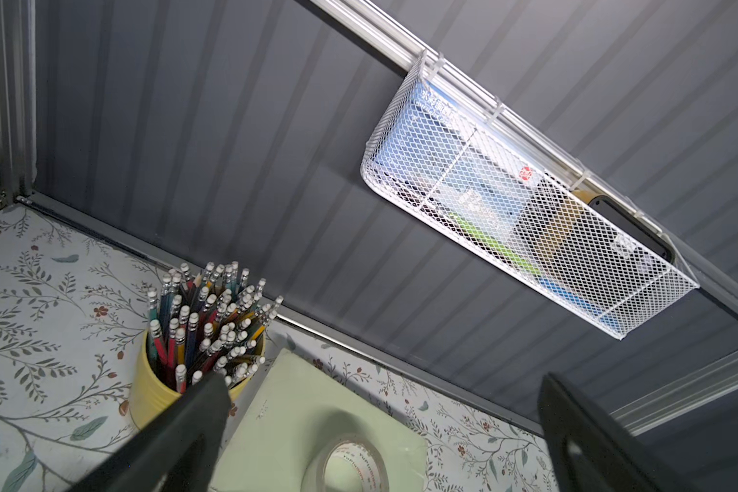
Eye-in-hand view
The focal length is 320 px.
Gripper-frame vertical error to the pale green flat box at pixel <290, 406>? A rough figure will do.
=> 13 in down.
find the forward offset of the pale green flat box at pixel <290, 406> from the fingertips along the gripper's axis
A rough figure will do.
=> 8 in.
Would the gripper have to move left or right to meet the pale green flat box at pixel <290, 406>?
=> Left.
